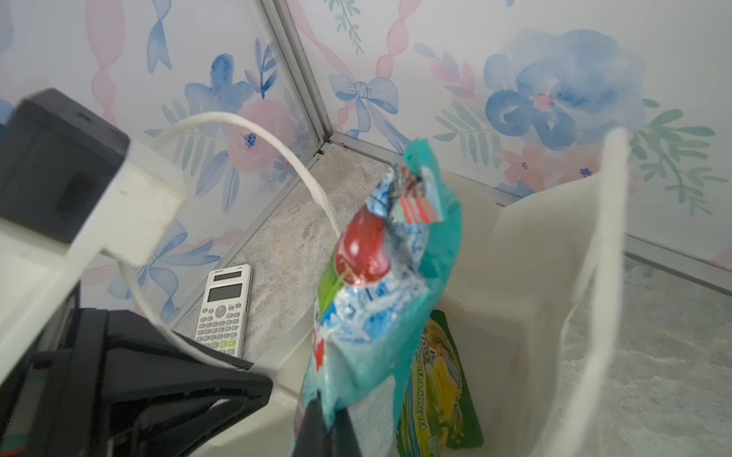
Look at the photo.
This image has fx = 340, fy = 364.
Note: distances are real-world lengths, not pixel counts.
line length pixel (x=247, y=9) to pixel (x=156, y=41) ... 14.9 cm.
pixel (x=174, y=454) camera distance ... 14.1 cm.
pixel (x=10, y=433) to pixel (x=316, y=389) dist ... 8.9 cm.
